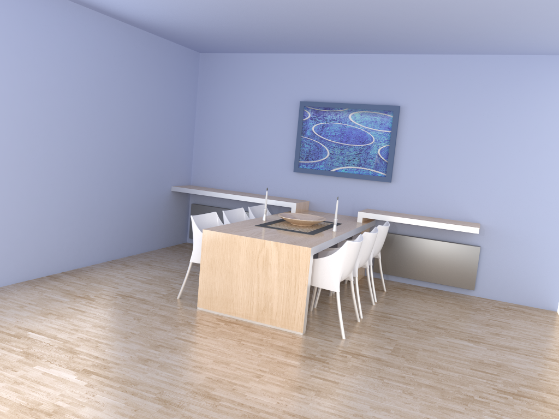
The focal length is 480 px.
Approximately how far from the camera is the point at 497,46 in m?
4.90

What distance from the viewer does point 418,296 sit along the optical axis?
5.33 metres

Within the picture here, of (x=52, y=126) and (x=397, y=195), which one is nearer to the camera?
(x=52, y=126)

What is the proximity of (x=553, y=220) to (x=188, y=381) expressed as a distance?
423 centimetres

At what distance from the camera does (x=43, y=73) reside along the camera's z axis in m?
4.50

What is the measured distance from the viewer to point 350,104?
589cm

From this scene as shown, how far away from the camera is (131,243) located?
5.96 metres

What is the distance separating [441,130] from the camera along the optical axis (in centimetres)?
556

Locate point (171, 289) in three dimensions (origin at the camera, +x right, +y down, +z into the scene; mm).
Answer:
(-1064, 789, 4777)

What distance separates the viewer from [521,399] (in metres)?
3.14

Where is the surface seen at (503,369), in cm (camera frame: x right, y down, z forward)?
(165, 118, 358)

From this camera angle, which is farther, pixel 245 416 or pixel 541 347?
pixel 541 347

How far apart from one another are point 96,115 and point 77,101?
0.96ft

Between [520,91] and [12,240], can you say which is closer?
[12,240]

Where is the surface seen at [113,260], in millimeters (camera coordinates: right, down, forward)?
(-1949, 598, 5676)

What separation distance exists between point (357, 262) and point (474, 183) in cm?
196

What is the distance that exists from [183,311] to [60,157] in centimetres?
204

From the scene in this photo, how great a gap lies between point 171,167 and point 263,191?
128 cm

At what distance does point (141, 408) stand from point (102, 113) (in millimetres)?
3561

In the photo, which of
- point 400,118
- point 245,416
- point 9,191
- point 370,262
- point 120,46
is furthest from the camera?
point 400,118

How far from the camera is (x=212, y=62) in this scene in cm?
668

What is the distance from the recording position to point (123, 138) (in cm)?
559

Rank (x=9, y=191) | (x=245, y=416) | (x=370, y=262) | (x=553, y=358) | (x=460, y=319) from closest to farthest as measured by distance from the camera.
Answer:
1. (x=245, y=416)
2. (x=553, y=358)
3. (x=9, y=191)
4. (x=460, y=319)
5. (x=370, y=262)
